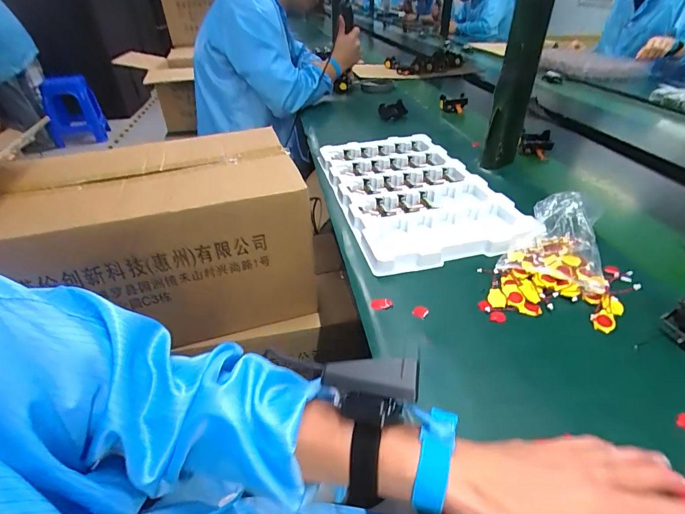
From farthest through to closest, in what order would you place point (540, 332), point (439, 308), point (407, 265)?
point (407, 265)
point (439, 308)
point (540, 332)

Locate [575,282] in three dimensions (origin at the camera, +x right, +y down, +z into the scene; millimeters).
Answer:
(269, 29, 444)

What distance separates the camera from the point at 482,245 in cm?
50.9

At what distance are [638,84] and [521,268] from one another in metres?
1.30

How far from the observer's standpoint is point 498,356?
0.39 meters

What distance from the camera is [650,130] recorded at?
4.083 feet

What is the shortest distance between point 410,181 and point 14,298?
565mm

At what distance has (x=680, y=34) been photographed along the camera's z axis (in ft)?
4.30

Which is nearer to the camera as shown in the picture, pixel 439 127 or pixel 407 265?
pixel 407 265

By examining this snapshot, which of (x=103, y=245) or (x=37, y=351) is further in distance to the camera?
(x=103, y=245)

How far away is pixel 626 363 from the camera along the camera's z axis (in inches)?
14.53

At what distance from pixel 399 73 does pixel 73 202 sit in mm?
1173

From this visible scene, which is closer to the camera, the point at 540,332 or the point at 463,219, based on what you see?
the point at 540,332

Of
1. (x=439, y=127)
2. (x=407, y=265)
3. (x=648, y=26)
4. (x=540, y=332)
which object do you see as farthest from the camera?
(x=648, y=26)

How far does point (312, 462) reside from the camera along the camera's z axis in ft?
0.91

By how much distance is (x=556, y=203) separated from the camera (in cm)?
49.5

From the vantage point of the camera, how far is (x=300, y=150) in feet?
4.06

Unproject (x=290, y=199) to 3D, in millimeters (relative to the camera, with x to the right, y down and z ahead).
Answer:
(-78, -86, 578)

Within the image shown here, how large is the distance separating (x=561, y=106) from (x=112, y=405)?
4.639 ft

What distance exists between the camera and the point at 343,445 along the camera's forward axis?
271 millimetres

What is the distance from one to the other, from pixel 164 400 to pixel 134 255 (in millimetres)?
337

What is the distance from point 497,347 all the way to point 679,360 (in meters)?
0.17

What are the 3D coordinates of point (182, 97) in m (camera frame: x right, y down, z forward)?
(-0.700, -0.698, 1.689)
